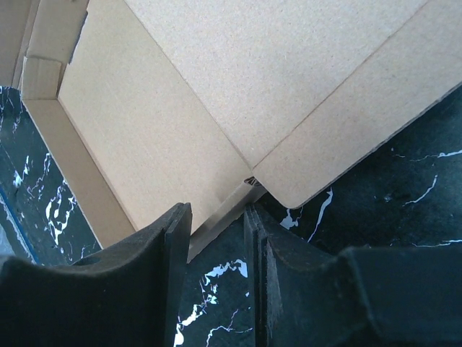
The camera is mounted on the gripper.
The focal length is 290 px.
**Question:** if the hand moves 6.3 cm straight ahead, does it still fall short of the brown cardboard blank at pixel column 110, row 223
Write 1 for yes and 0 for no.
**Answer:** 0

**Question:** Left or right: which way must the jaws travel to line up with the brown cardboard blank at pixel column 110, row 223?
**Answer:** My answer: left.

